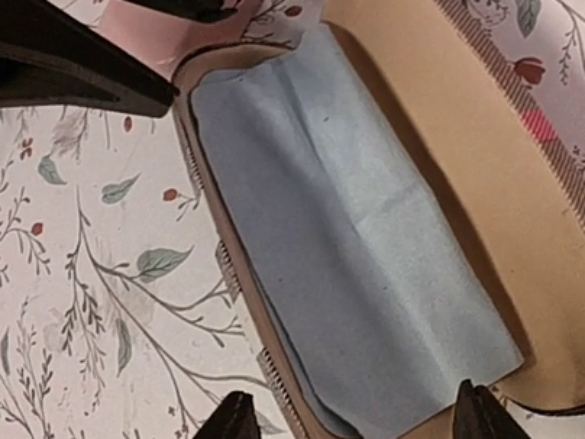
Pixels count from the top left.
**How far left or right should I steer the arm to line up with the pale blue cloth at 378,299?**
Right: 8 mm.

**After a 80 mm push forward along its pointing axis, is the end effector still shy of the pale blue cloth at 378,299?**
No.

